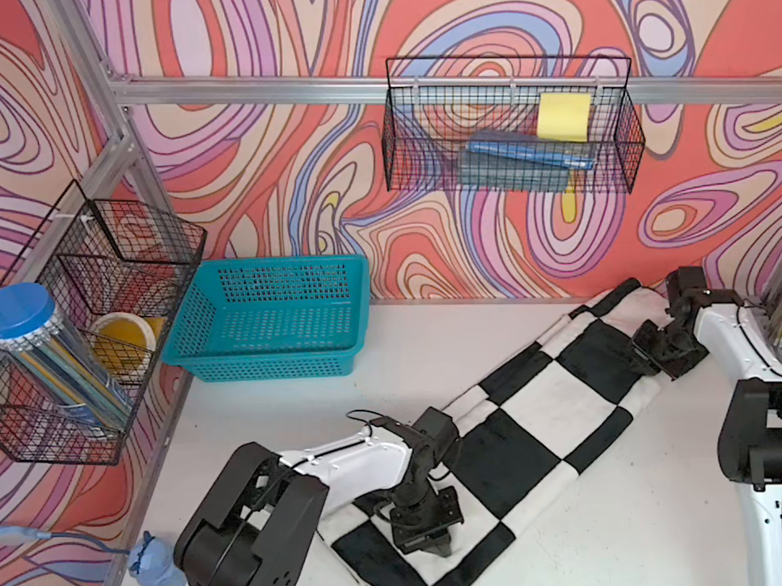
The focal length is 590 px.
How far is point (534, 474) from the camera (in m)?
0.96
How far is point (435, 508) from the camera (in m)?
0.80
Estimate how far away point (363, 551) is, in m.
0.88
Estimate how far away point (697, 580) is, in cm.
87.6
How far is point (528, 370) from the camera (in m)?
1.10
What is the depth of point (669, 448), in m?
1.01
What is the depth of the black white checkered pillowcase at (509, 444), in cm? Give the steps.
True size ≈ 23.0 cm
Edge pixels: (469, 394), (549, 495)
Size in the image = √((549 - 469)² + (495 - 394)²) = 129 px
Distance = focal length × true size / size in the image = 590 × 23.0 / 129 = 105.2 cm
